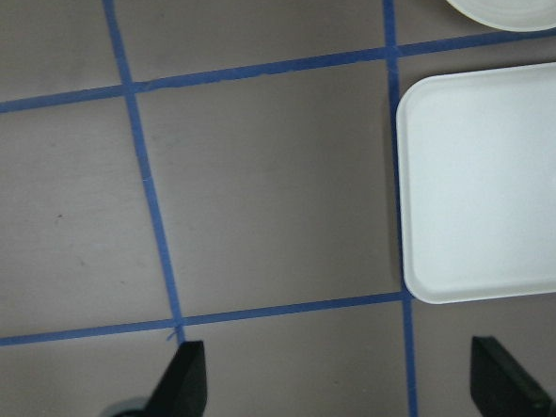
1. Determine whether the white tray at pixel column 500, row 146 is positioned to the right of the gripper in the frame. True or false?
True
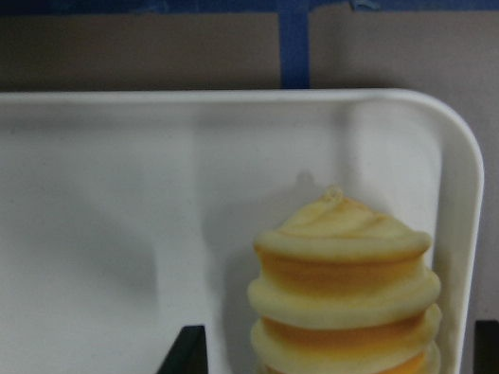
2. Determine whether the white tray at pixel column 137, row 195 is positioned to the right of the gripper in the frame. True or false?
False
